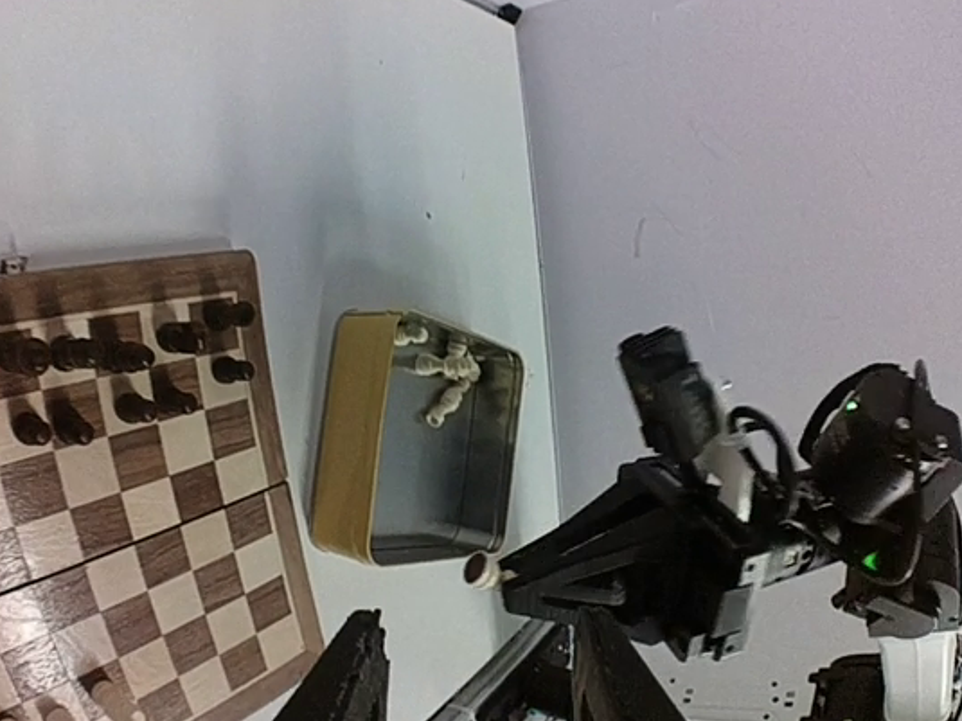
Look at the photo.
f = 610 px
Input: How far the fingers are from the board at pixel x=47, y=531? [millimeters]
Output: 256 mm.
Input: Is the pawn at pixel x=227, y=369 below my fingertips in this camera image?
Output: No.
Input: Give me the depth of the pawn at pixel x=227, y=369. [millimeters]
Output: 320 mm.
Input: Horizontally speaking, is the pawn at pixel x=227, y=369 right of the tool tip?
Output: No.
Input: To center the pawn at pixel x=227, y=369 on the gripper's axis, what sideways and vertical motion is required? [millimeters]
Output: 144 mm left and 73 mm down.
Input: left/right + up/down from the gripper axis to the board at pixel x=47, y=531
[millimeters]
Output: 210 mm left and 102 mm down.
